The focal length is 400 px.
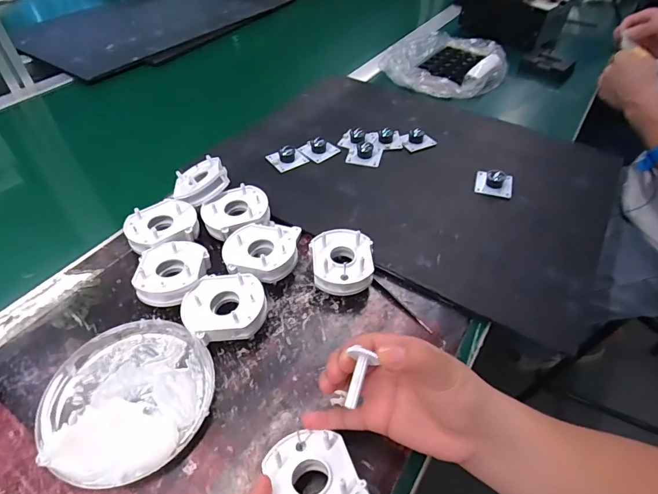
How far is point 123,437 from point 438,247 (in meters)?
0.332

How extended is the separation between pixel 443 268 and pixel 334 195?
0.522 ft

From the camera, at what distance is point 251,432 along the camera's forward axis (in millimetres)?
307

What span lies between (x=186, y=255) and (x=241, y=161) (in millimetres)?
194

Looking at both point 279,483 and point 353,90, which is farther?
point 353,90

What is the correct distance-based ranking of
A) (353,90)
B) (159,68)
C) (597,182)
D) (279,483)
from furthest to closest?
(159,68)
(353,90)
(597,182)
(279,483)

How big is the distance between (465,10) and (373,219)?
69.2cm

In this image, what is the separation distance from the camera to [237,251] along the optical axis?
0.391 metres

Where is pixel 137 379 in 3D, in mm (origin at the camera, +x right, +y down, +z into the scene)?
(-158, 110, 331)

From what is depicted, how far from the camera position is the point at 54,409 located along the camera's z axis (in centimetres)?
31.3

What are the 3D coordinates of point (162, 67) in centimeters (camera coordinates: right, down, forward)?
(-32.3, -34.8, 77.4)

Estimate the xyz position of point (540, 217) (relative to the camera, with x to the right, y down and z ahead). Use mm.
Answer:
(246, -35, 465)

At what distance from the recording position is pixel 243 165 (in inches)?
20.73

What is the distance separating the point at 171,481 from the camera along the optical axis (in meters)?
0.284

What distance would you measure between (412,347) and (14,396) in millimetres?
323

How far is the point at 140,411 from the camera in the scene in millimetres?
305

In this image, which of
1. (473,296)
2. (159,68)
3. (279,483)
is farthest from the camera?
(159,68)

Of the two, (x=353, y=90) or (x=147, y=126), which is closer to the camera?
(x=353, y=90)

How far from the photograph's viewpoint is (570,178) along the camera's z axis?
518 millimetres

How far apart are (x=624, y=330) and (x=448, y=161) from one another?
0.875 metres

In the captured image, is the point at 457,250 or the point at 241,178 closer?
the point at 457,250

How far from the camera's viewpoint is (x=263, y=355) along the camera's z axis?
13.82 inches

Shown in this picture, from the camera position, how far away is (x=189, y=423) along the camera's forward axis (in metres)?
0.308
